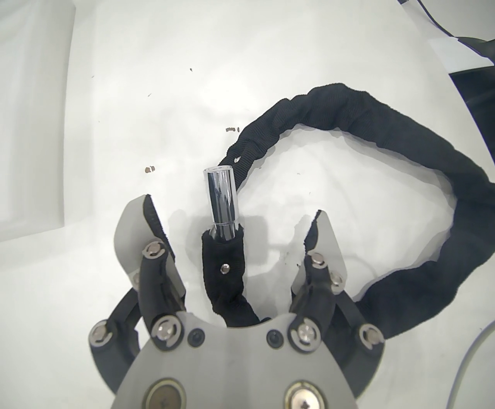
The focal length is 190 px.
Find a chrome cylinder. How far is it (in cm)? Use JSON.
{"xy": [221, 202], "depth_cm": 10.9}
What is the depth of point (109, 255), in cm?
15.6
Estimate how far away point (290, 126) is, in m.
0.146
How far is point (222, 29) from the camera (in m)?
0.178
